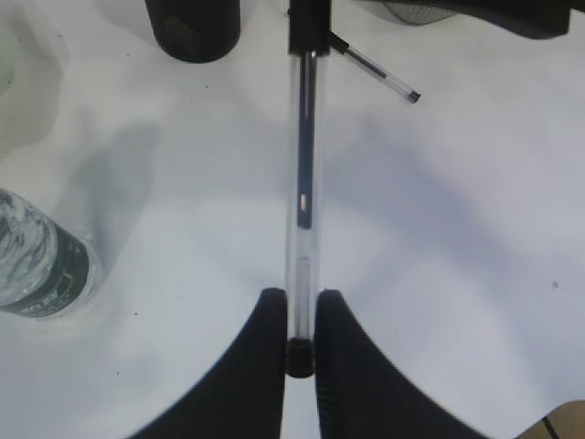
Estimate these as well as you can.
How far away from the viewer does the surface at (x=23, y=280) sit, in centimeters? Around 23.7 centimeters.
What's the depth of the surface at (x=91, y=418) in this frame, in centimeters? Around 30.4 centimeters.
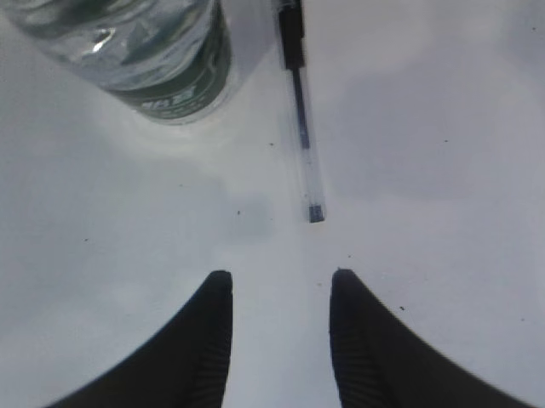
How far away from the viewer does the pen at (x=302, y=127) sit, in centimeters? Around 22.7 centimeters.
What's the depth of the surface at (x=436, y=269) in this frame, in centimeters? Around 22.5 centimeters.
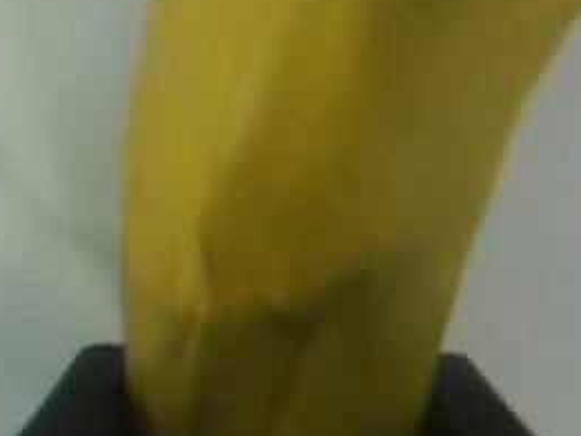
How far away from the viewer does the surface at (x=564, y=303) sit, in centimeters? Around 27.0 centimeters.
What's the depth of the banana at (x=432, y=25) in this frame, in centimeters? Around 8.7 centimeters.
